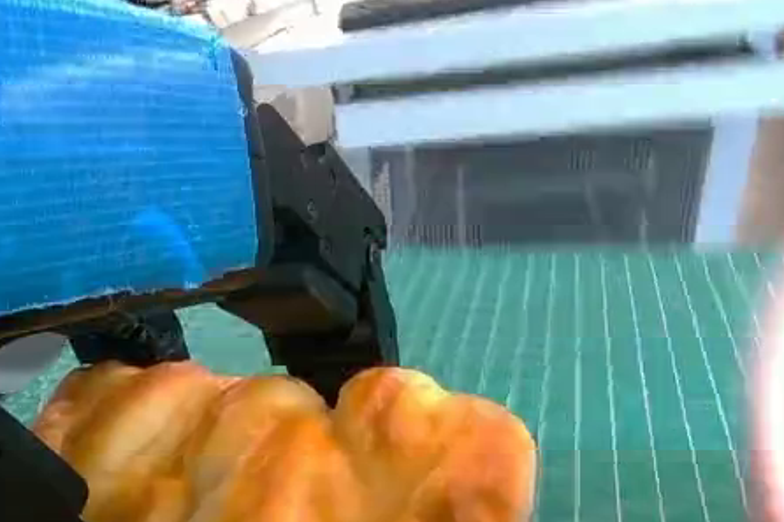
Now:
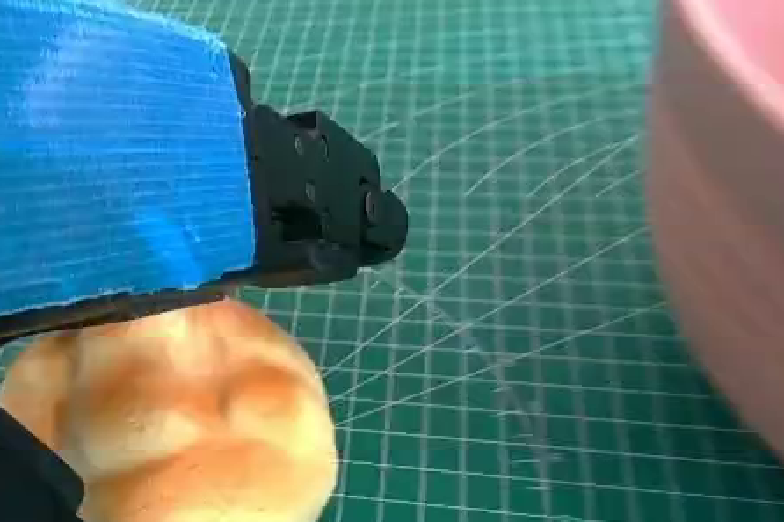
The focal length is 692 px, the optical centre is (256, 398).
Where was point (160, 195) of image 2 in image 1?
moved
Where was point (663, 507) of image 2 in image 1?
out of view
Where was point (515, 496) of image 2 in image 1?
out of view
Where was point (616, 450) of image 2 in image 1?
out of view
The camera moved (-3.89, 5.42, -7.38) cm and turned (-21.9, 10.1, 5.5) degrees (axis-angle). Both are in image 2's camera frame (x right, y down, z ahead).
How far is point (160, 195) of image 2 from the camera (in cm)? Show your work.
Match in image 1: it moved, so can't triangulate
Estimated depth ≈ 7.3 cm
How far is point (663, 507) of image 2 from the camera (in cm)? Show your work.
Match in image 1: out of view, so can't triangulate
Estimated depth ≈ 16.0 cm
